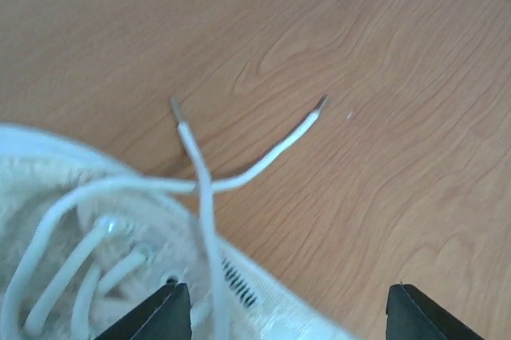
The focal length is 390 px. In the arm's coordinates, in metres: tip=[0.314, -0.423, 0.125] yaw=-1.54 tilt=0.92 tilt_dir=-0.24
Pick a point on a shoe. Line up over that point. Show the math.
Shoe: at (81, 237)
Spot straight below the gripper: (243, 322)
Gap right in the picture ≈ -0.061 m
Gap up in the picture ≈ 0.029 m
Picture right, in the arm's axes = (cos(yaw), sin(yaw)) = (cos(-1.54), sin(-1.54)) = (0.031, -1.000)
Picture up, in the arm's axes = (-sin(yaw), cos(yaw)) = (1.000, 0.031)
Move = gap right × picture right + gap up × picture up = -0.061 × (0.031, -1.000) + 0.029 × (1.000, 0.031) = (0.027, 0.062) m
Target = tip + move = (0.314, -0.423) + (0.027, 0.062) = (0.341, -0.361) m
Distance to move = √(0.027² + 0.062²) = 0.068 m
Lined up before the move (within 0.02 m)? 0.068 ≥ 0.02, so no
